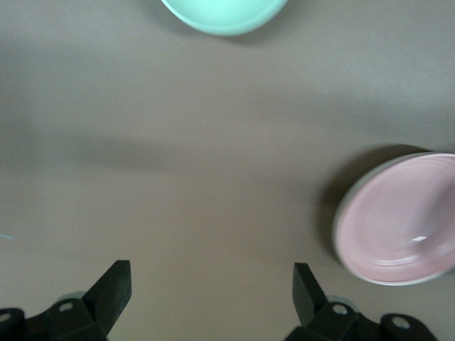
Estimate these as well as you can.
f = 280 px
Q: lateral offset of the pale pink plate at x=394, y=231 from the gripper fingers?
A. right 9 in B. left 9 in
A: A
Q: How much does the wrist need to advance for the fingertips to be even with the green bowl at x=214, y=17?
A. 5 in B. 10 in C. 2 in D. 1 in
A: A
Q: Ignoring left-right and up-down, how far ahead of the fingers along the tool axis is the pale pink plate?
A. 8 in B. 14 in C. 25 in D. 46 in
A: A
